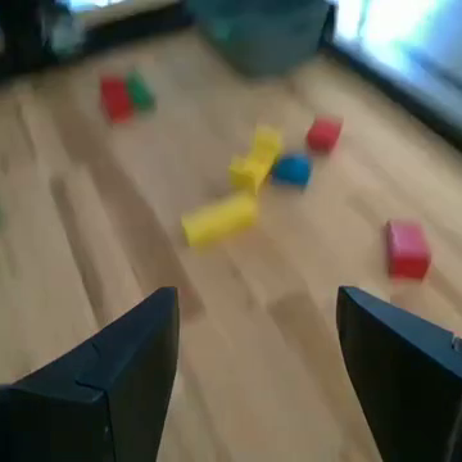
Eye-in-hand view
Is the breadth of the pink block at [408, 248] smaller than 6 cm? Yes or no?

yes

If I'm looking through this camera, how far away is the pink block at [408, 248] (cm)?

about 35.5 cm

